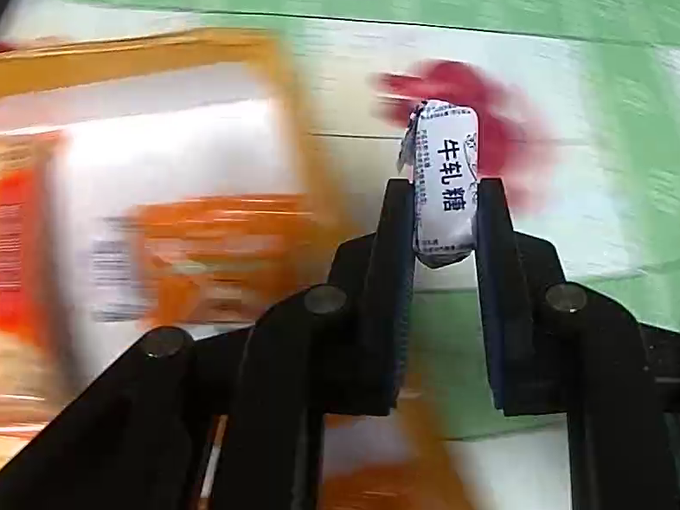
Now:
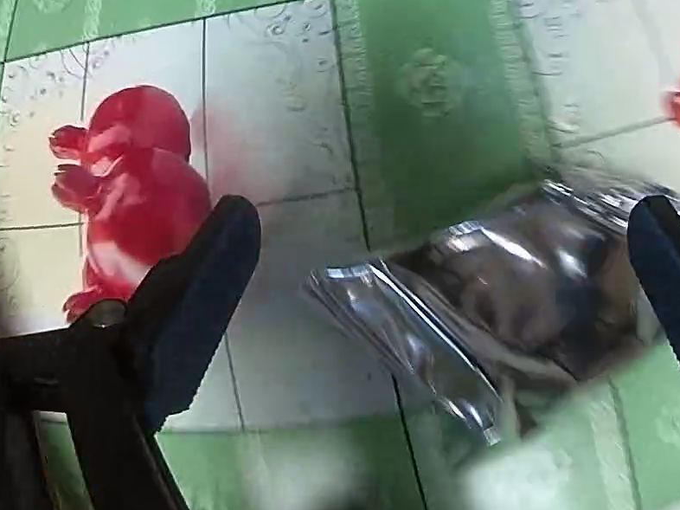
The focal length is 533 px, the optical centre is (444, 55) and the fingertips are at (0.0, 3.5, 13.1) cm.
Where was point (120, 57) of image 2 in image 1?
[433, 40]
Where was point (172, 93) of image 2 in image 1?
[484, 70]
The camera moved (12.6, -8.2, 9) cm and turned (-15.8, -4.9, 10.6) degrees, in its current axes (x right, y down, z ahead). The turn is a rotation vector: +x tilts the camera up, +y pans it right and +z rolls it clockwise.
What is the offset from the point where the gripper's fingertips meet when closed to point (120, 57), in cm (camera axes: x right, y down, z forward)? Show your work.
Match in image 1: (433, 40)
Lens distortion: too large to triangulate
Depth ≈ 16.7 cm
Right of the camera ≈ -11.7 cm
Down from the camera ≈ 0.1 cm
From the fingertips = (right, down, depth) − fingertips = (-11.7, 0.1, 16.7) − (0.0, 3.5, 13.1) = (-11.7, -3.4, 3.6) cm
Is that point where the fingertips would close? no
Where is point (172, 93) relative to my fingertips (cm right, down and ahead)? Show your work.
Match in image 1: (484, 70)
Lens distortion: too large to triangulate
Depth ≈ 16.2 cm
Right of the camera ≈ -9.1 cm
Down from the camera ≈ 1.3 cm
From the fingertips = (right, down, depth) − fingertips = (-9.1, 1.3, 16.2) − (0.0, 3.5, 13.1) = (-9.1, -2.2, 3.1) cm
Is that point where the fingertips would close? no
